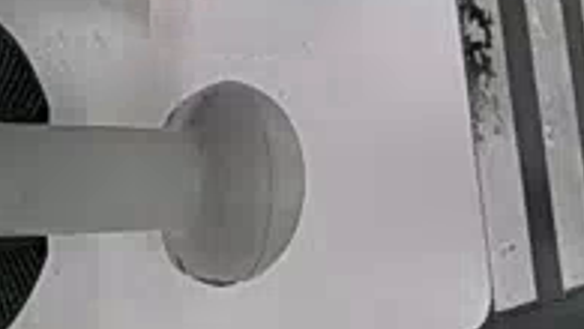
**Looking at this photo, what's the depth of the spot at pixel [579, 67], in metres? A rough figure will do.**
The distance from the camera to the spot at pixel [579, 67] is 3.61 m.

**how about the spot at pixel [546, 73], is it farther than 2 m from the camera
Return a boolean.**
True

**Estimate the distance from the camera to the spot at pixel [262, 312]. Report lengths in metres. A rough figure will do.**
Looking through the camera, the spot at pixel [262, 312] is about 0.34 m away.

